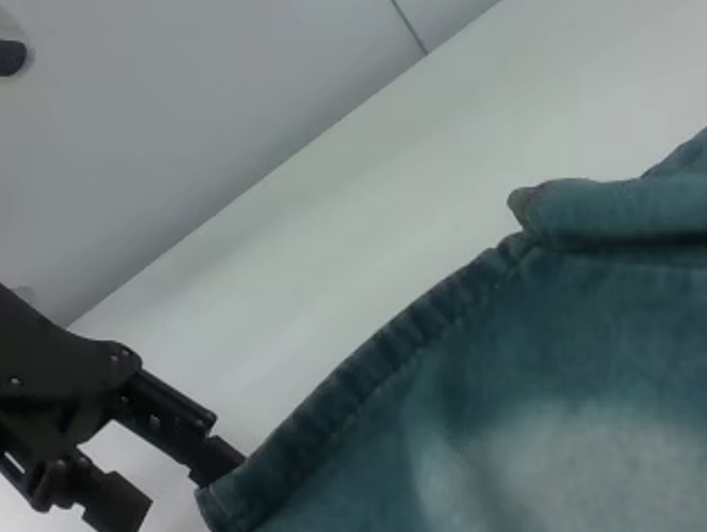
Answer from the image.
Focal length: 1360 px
### What is the distance between the point at <206, 492> and the point at <264, 55>, measured point to point, in mm?
433 mm

### Is the point at <275, 271> at a shallower depth than the point at <197, 467>?
no

### what is distance between the point at <197, 467> and the point at <386, 368>
Measure in mm.
84 mm

### From the camera, how far is the point at <66, 418>, in mm?
516 mm

